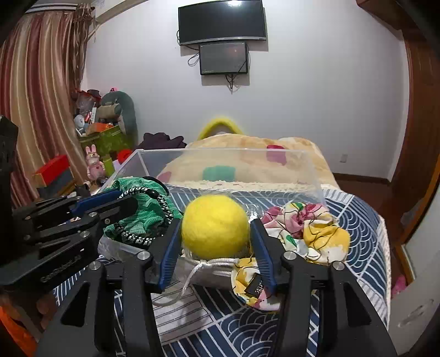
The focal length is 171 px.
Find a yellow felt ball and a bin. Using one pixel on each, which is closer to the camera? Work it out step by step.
Yellow felt ball: pixel (216, 227), depth ≈ 10.0 cm
Bin: pixel (225, 154), depth ≈ 22.8 cm
Comparison: 10.0 < 22.8
Answer: yellow felt ball
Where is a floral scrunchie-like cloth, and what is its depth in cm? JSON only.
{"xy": [304, 230], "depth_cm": 10.1}
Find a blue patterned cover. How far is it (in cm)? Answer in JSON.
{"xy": [357, 219], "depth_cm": 16.6}
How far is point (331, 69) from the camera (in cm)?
97.3
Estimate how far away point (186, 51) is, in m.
1.16
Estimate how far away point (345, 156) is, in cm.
137.3
